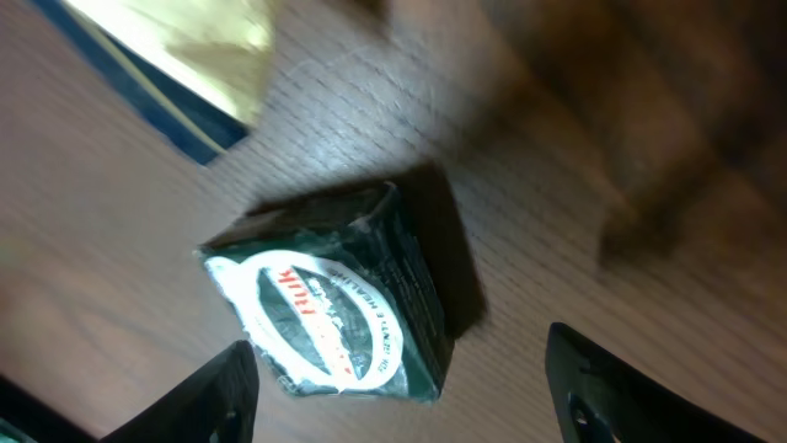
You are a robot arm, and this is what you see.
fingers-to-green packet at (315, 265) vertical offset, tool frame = 1.7 cm up
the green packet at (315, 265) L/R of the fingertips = left
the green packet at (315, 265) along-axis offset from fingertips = 1.9 cm
